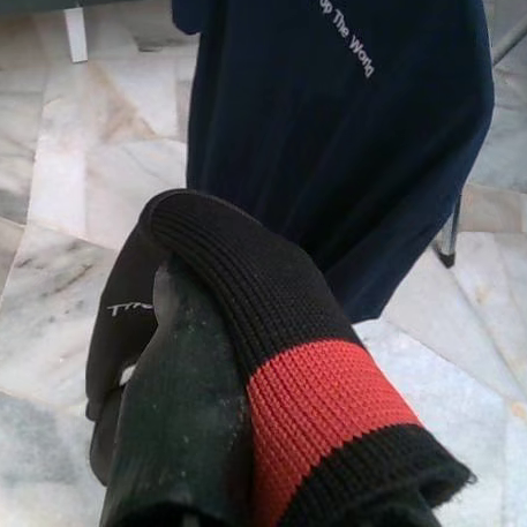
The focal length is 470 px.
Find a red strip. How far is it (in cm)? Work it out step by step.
Pixel: (323, 393)
Opposite edges: (263, 366), (326, 456)
Size in the image = √((326 − 263)² + (456 − 366)²) = 110 px
Actual size ≈ 1.7 cm
Depth = focal length × actual size ÷ size in the image = 470 × 1.7 ÷ 110 = 7.3 cm
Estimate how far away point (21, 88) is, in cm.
109.4
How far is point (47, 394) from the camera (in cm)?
80.2
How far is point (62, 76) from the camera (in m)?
1.123
